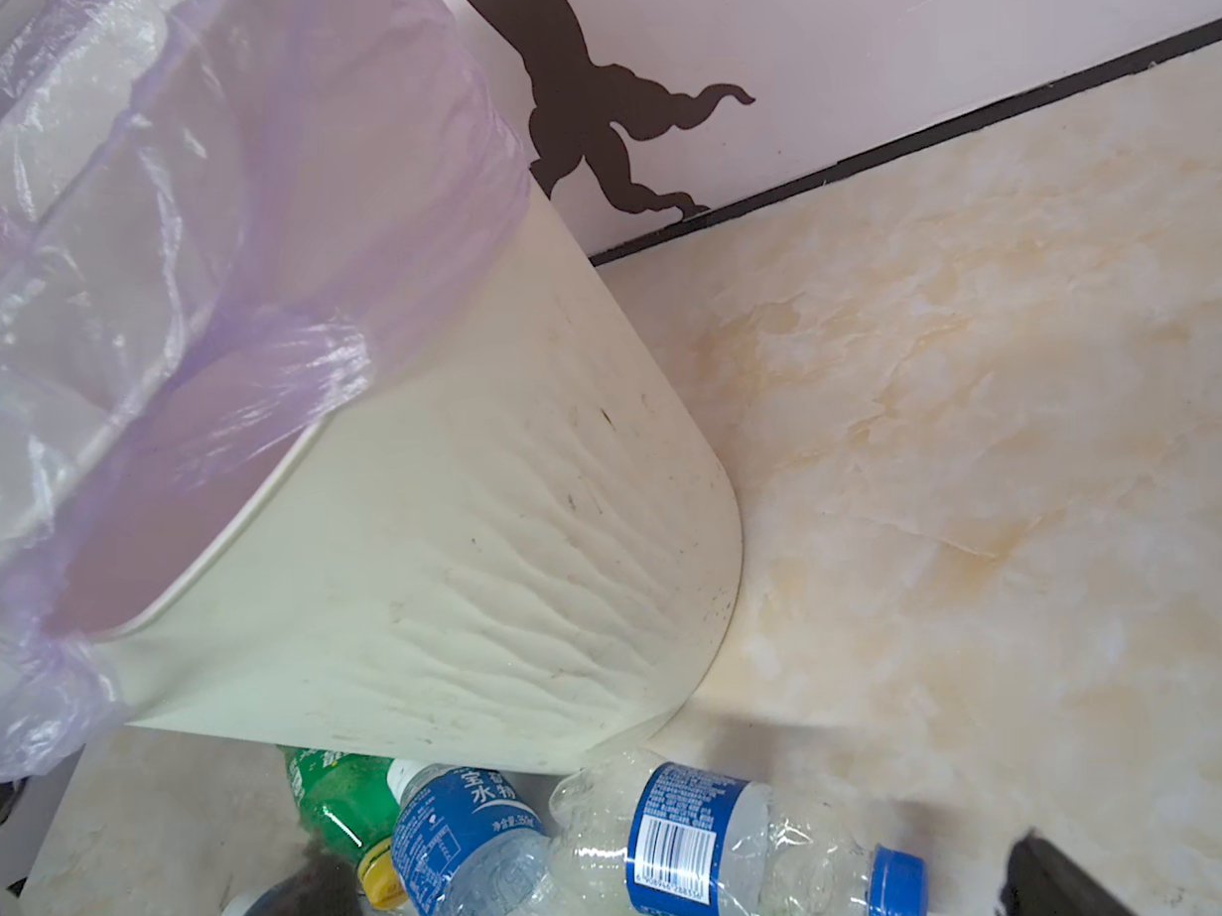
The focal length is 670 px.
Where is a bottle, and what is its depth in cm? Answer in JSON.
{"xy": [677, 841], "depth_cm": 26.5}
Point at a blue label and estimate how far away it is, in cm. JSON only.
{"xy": [465, 808], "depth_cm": 32.2}
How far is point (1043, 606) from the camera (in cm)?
29.0
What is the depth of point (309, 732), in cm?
22.8
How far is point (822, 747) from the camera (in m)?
0.31
